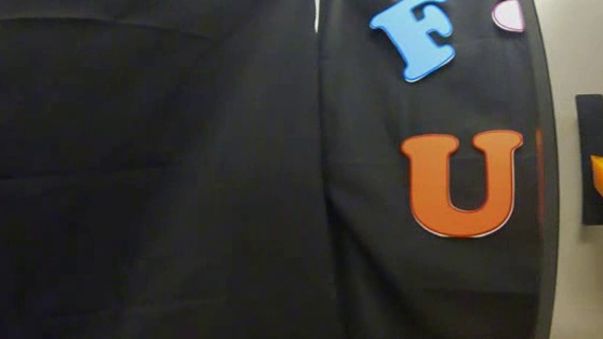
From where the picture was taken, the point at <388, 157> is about 0.95 metres away.
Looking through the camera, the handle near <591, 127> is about 0.25 metres away.
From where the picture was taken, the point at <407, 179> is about 0.91 metres away.
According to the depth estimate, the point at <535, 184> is 0.67 metres from the camera.
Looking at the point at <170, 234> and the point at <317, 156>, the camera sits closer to the point at <170, 234>.
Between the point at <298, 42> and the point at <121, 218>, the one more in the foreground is the point at <121, 218>.
